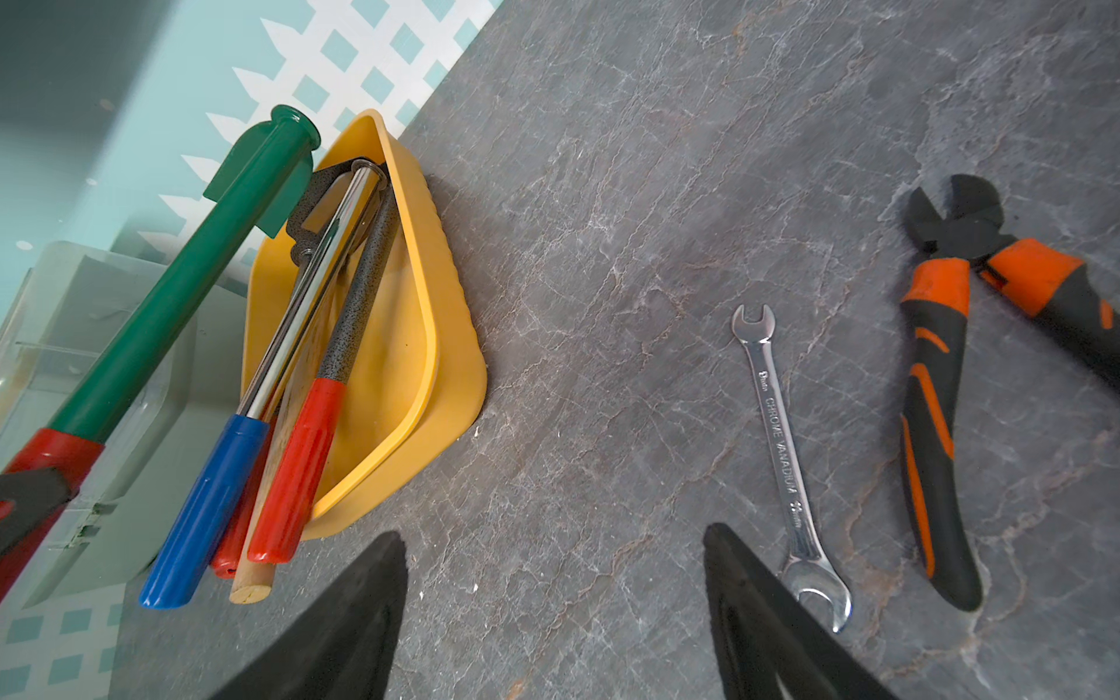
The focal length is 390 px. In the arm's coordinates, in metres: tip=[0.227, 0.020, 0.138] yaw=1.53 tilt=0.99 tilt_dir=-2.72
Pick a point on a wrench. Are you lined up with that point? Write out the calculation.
Wrench: pixel (811, 574)
Going straight down, the gripper lands at: (700, 536)
Gap right in the picture ≈ 0.045 m
Gap up in the picture ≈ -0.012 m
Picture right, in the arm's axes = (cos(yaw), sin(yaw)) = (cos(1.53), sin(1.53)) = (0.041, 0.999)
Picture up, in the arm's axes = (-sin(yaw), cos(yaw)) = (-0.999, 0.041)
Move = gap right × picture right + gap up × picture up = 0.045 × (0.041, 0.999) + (-0.012) × (-0.999, 0.041) = (0.014, 0.044) m
Goal = tip + move = (0.227, 0.020) + (0.014, 0.044) = (0.241, 0.064) m
Length of the move = √(0.014² + 0.044²) = 0.046 m
Lined up (within 0.02 m)? 0.046 ≥ 0.02, so no
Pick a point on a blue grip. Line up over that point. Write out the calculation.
Blue grip: pixel (207, 508)
Going straight down, the gripper lands at: (700, 536)
Gap right in the picture ≈ -0.283 m
Gap up in the picture ≈ 0.009 m
Picture right, in the arm's axes = (cos(yaw), sin(yaw)) = (cos(1.53), sin(1.53)) = (0.041, 0.999)
Picture up, in the arm's axes = (-sin(yaw), cos(yaw)) = (-0.999, 0.041)
Move = gap right × picture right + gap up × picture up = -0.283 × (0.041, 0.999) + 0.009 × (-0.999, 0.041) = (-0.021, -0.282) m
Goal = tip + move = (0.227, 0.020) + (-0.021, -0.282) = (0.206, -0.262) m
Length of the move = √((-0.021)² + (-0.282)²) = 0.283 m
Lined up to begin with (within 0.02 m)? 0.283 ≥ 0.02, so no
